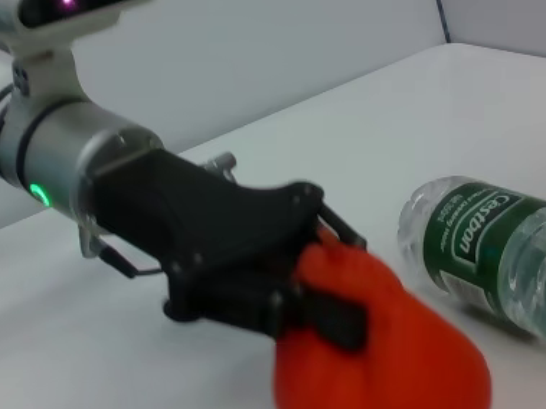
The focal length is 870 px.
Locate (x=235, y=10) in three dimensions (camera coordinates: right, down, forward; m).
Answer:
(-0.036, -0.186, 0.829)

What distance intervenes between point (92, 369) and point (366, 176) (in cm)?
25.4

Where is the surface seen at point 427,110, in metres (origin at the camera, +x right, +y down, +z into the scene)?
(0.130, -0.080, 0.745)

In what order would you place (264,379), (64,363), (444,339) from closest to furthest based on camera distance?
(444,339) → (264,379) → (64,363)

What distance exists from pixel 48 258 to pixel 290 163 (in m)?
0.212

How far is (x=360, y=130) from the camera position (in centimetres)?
74.8

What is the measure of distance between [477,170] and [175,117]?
33.8 centimetres

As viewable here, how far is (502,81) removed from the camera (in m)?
0.752

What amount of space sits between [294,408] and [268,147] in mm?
464

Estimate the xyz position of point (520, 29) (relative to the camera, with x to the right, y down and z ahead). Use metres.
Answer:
(0.219, -0.156, 0.788)

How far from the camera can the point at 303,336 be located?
1.112 feet

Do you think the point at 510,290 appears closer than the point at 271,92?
Yes

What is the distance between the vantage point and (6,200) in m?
0.815

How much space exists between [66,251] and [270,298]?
0.401 m

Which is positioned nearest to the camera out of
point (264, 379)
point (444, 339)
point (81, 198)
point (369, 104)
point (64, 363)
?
point (444, 339)

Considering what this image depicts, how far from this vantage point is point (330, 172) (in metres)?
0.683

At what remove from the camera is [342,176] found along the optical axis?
2.190ft

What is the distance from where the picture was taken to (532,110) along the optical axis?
67.6 cm

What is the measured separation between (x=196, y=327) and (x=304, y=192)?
18.0 centimetres

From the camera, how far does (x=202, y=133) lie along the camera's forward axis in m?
0.857

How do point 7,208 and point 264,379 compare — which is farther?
point 7,208

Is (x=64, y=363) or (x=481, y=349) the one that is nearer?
(x=481, y=349)

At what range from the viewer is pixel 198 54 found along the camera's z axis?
83.1 cm
